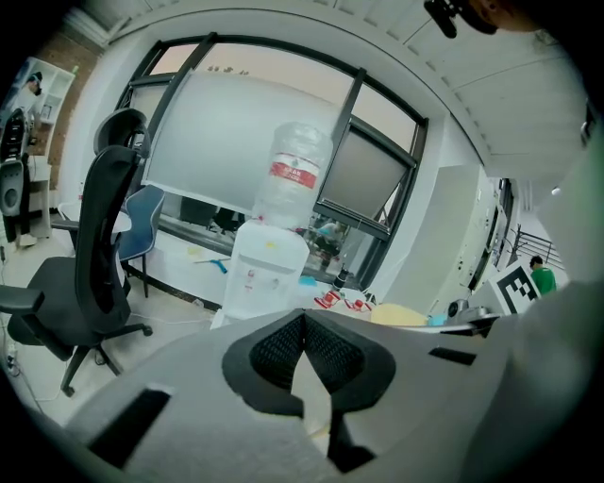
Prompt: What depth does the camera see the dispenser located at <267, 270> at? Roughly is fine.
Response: 59 cm

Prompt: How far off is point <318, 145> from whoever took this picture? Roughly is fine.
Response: 51 cm

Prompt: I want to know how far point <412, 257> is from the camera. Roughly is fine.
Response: 103 cm

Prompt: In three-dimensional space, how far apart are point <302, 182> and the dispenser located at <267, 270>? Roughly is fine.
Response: 39 cm

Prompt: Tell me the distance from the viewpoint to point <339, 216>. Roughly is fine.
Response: 121 cm

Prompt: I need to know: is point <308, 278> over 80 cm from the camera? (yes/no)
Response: yes

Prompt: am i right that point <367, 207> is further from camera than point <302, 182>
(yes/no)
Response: yes

